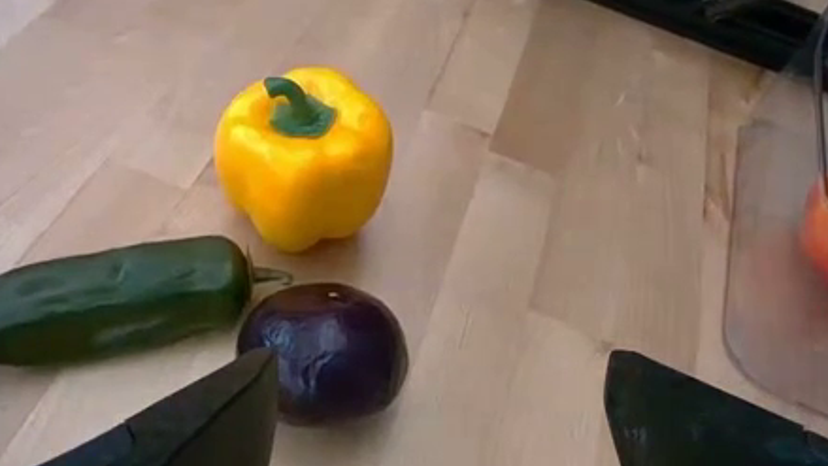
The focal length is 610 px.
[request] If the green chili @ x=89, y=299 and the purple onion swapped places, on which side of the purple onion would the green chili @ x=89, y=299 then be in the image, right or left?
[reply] Right.
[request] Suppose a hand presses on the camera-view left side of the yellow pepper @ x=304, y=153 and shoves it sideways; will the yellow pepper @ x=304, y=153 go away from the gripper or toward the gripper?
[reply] Toward the gripper.
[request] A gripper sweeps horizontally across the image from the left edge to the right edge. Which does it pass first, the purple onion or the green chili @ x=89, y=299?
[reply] The green chili.
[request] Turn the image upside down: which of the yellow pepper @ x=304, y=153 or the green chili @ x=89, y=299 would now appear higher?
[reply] The green chili.
